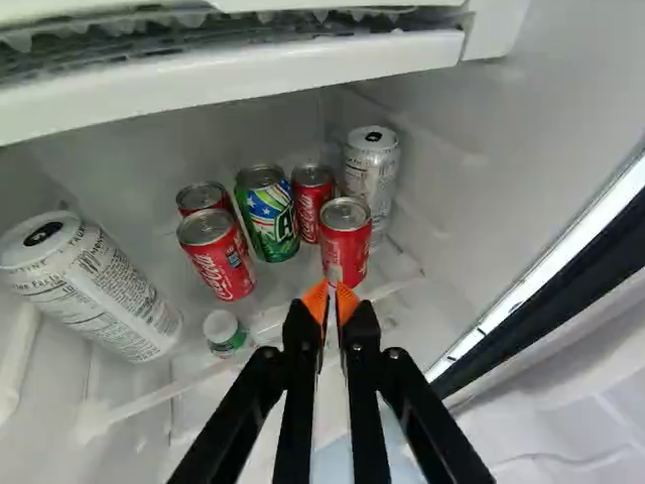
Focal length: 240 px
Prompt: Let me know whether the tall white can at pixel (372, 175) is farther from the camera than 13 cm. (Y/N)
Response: Y

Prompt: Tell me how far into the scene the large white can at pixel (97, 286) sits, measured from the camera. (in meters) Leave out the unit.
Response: 0.171

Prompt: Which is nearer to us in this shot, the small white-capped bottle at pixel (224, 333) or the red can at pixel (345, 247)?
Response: red can

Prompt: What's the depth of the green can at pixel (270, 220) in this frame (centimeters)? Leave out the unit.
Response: 27.2

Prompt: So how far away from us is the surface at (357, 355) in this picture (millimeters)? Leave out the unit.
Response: 125

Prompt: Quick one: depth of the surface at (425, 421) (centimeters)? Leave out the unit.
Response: 9.2

